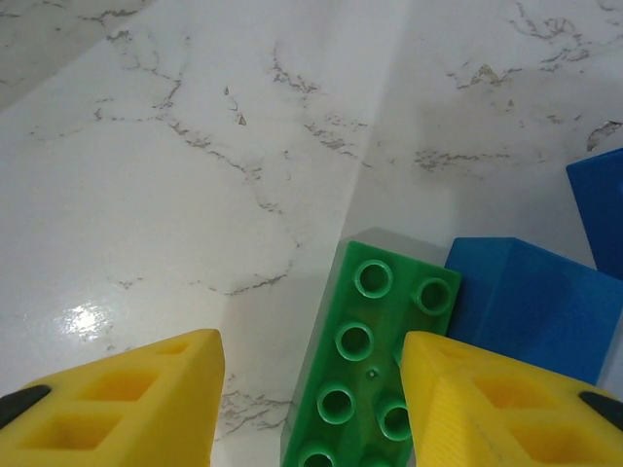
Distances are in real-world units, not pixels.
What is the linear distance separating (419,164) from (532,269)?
0.152 feet

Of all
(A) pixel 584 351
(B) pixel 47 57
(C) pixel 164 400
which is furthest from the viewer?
(B) pixel 47 57

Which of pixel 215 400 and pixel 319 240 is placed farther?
pixel 319 240

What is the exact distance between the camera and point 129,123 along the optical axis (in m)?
0.114

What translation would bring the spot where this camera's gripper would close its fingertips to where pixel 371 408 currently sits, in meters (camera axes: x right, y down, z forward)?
(0.014, 0.015, 0.000)

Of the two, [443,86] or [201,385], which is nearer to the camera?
[201,385]

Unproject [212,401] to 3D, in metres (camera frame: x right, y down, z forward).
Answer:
(-0.023, 0.039, 0.087)

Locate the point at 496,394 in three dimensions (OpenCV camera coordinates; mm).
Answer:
(35, 31, 71)

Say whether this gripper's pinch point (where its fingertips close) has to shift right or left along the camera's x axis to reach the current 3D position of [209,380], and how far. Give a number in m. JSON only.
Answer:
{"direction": "left", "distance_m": 0.023}

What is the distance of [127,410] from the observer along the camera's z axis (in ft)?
0.193

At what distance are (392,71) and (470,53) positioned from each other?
2.6cm

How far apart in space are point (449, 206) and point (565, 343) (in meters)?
0.049

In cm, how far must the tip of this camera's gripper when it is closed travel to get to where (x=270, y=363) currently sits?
2.6

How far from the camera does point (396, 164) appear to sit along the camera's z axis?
0.389 feet

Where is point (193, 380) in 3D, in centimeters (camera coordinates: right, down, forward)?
(-2.3, 2.9, 7.4)

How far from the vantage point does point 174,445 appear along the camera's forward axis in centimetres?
6.6

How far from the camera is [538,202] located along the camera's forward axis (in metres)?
0.121

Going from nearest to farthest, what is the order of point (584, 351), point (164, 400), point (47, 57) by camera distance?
point (164, 400)
point (584, 351)
point (47, 57)

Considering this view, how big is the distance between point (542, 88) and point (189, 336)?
0.425ft

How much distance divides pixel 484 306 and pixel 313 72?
0.272 feet

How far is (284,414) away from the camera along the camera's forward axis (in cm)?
11.5

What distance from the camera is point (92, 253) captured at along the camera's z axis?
112mm

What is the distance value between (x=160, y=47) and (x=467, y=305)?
11.5cm

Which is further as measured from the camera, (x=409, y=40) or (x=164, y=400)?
(x=409, y=40)

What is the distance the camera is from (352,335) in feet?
0.313

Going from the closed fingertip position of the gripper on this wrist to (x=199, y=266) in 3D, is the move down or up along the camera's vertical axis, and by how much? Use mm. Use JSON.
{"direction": "up", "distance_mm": 19}

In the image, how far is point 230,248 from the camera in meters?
0.115
